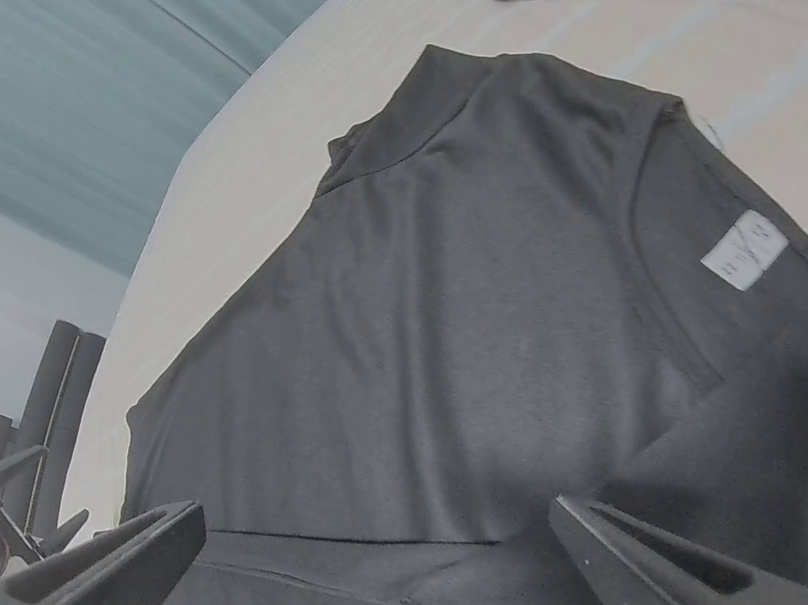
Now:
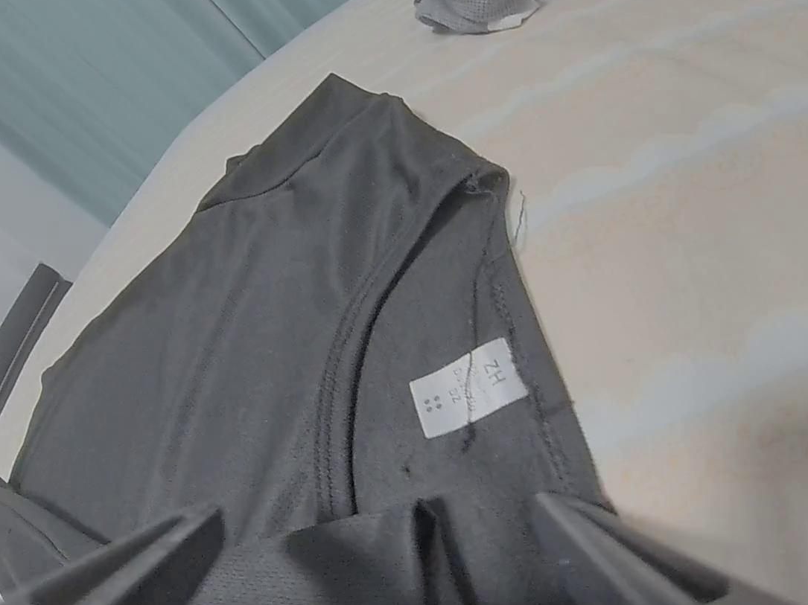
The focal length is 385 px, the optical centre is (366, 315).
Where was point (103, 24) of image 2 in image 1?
[81, 70]
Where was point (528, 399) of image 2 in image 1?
[790, 245]
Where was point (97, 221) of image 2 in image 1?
[108, 269]
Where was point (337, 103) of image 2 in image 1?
[446, 71]
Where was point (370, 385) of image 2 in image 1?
[665, 273]
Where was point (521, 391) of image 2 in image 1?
[784, 240]
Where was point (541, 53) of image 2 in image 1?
[637, 8]
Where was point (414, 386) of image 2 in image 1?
[705, 261]
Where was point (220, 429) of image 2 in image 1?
[497, 368]
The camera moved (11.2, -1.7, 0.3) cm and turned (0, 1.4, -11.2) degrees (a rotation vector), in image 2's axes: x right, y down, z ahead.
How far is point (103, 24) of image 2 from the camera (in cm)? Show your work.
In image 1: (81, 70)
Lens distortion: too large to triangulate
Depth by eye ≈ 120.8 cm
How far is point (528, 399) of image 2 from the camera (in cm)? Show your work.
In image 1: (790, 245)
Lens distortion: too large to triangulate
Depth by eye ≈ 9.3 cm
